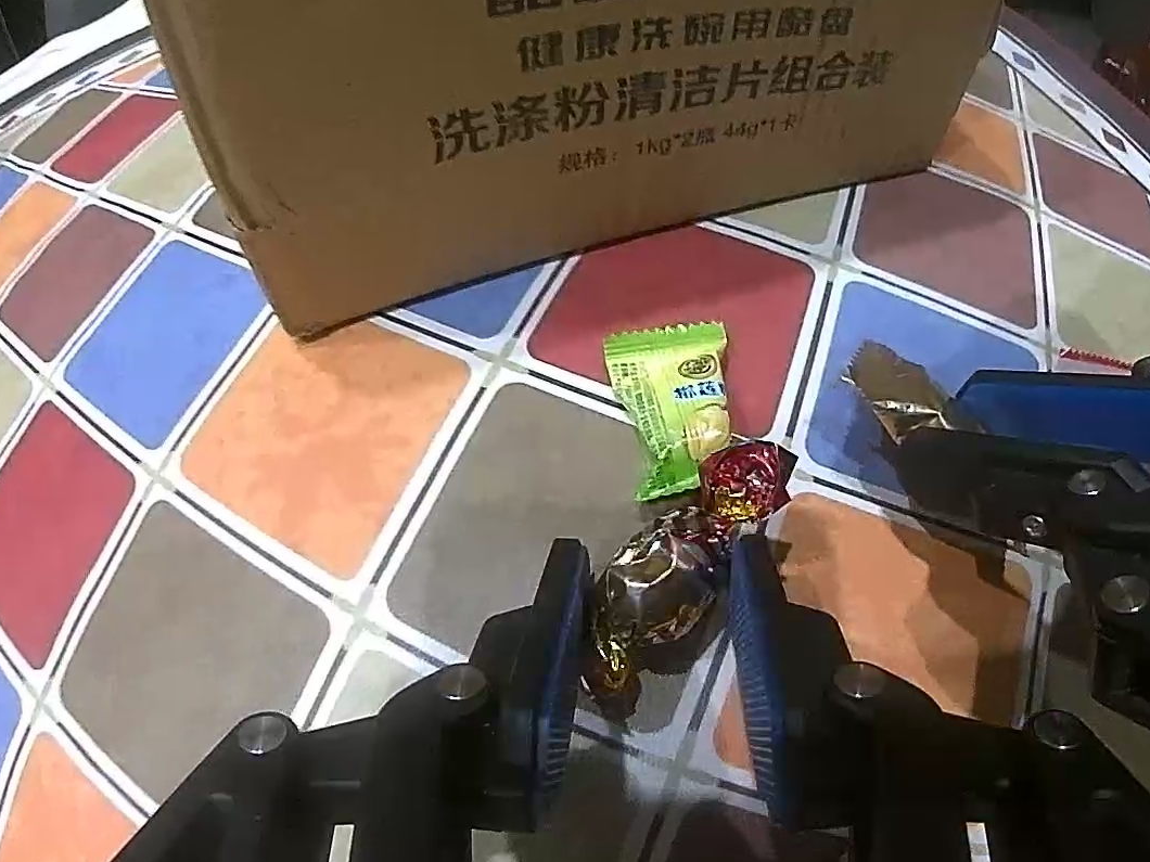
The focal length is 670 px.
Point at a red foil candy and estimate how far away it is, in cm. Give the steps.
Location: (744, 481)
Edge pixels: (704, 514), (787, 450)
Size in pixels = sqrt((787 - 704)**2 + (514 - 450)**2) = 105 px
Real size ~ 2.0 cm
Distance = focal length * real size / size in pixels = 670 * 2.0 / 105 = 12.8 cm
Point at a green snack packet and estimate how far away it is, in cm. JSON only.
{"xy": [674, 416], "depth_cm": 14.9}
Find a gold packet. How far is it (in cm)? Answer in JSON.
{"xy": [894, 384], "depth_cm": 14.0}
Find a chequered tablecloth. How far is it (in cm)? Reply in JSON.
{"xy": [254, 433], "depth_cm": 15.2}
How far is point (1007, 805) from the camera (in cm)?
6.2
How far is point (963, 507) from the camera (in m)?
0.122
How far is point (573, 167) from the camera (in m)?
0.161
